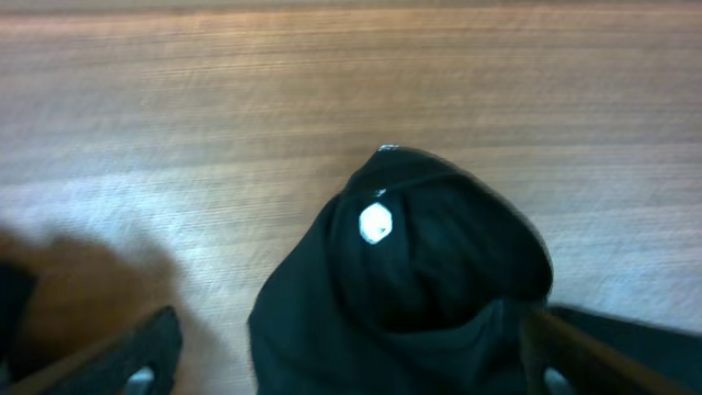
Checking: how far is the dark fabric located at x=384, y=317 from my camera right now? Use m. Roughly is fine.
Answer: 0.20 m
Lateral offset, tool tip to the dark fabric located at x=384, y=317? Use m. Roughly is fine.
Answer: right 0.02 m
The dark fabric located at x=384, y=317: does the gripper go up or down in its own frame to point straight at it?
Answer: down
